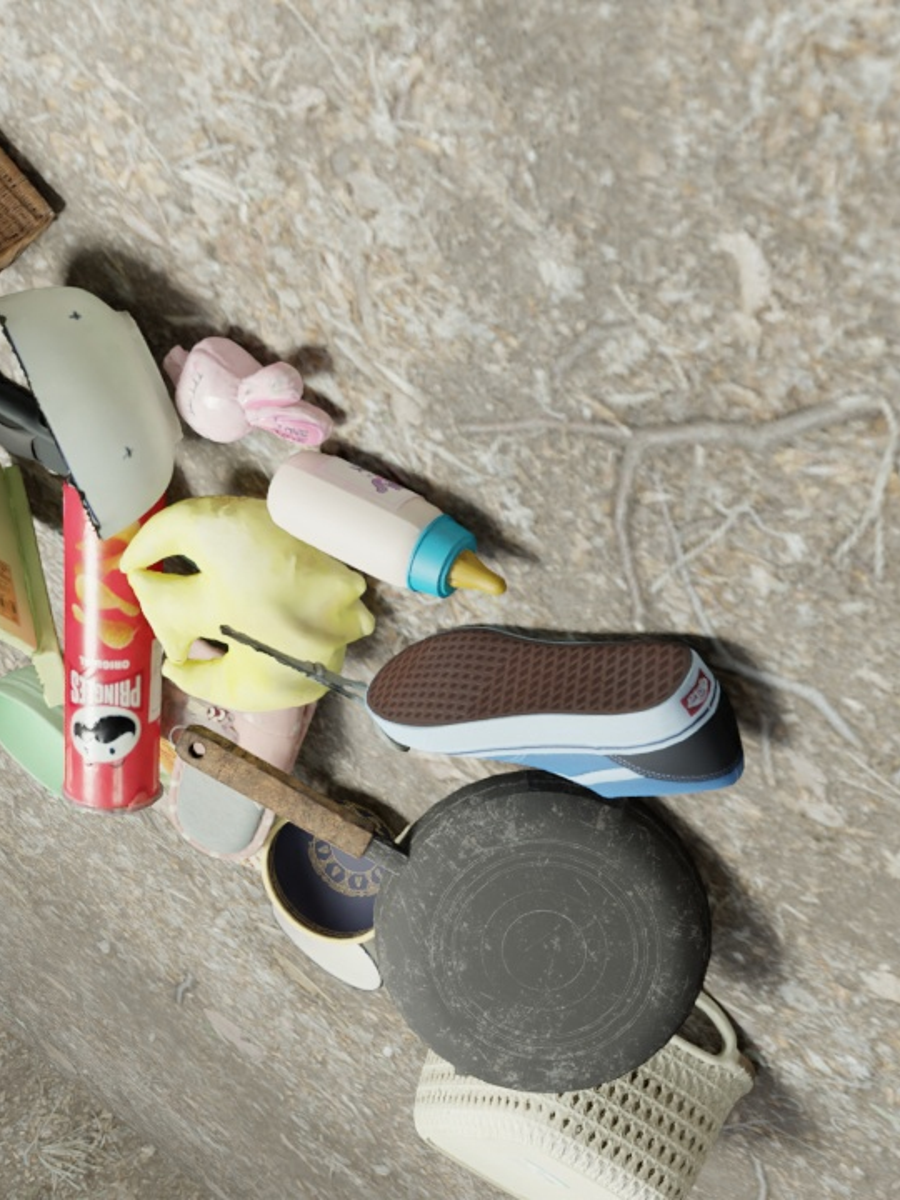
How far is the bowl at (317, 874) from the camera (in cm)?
118.1
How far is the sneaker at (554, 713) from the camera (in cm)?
85.6
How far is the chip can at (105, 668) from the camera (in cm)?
104.5
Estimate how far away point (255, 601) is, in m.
0.94
